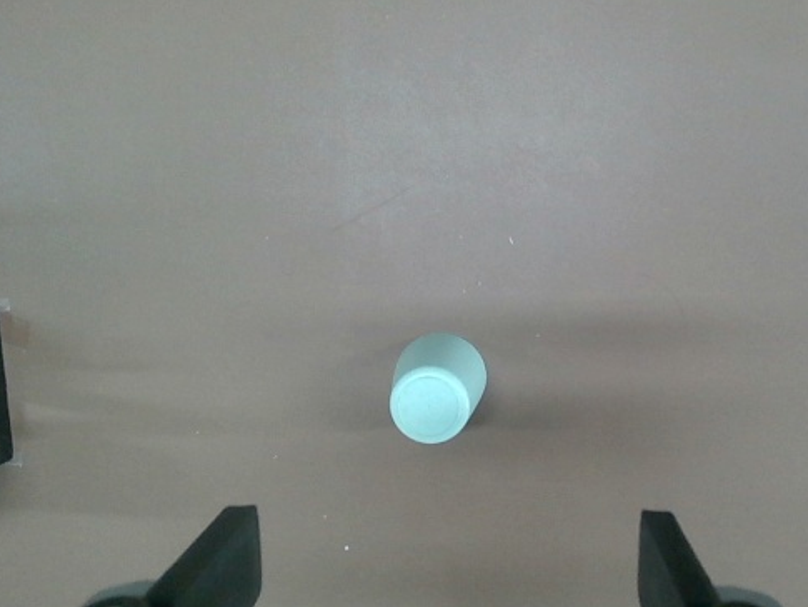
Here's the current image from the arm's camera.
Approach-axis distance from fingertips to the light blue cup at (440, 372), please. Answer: 281 mm.
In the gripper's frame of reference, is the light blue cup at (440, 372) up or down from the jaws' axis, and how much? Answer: 29 mm down.
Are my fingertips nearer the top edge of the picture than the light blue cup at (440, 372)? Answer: No.
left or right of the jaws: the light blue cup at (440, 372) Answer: Left.
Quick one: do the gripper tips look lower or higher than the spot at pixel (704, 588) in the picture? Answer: Higher.
